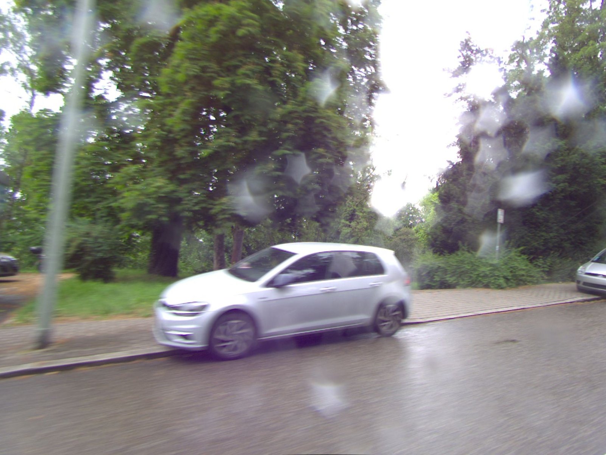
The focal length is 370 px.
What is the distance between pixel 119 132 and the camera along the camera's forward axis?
46.0 ft

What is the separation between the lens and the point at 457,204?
1370 centimetres

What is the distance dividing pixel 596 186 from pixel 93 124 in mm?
17599

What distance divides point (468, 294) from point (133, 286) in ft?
28.4

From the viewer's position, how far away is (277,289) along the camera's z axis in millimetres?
5258

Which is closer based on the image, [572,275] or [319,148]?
[319,148]

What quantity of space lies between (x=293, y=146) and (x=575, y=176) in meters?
10.1

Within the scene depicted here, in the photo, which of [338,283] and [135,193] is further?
[135,193]

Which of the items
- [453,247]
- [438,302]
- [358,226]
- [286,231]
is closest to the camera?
[438,302]

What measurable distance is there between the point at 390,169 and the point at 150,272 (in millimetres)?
34815

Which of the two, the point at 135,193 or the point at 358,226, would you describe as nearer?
the point at 135,193

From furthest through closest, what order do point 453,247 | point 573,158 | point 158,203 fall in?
point 453,247
point 573,158
point 158,203

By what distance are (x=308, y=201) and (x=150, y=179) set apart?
4.44 meters

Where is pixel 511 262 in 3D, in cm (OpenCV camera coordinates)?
(700, 112, 1202)

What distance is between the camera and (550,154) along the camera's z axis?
37.8ft

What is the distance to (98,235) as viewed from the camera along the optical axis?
11.7 metres

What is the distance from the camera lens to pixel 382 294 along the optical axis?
6.01m

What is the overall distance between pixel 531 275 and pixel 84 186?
49.7 feet

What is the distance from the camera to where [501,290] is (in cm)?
1094

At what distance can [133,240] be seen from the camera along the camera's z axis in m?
27.3

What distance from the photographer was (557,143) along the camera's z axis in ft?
36.8

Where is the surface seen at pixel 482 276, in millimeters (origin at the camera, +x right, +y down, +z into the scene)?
(6003, 1554, 12012)

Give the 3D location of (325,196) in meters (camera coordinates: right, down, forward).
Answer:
(0.61, -0.78, 9.92)
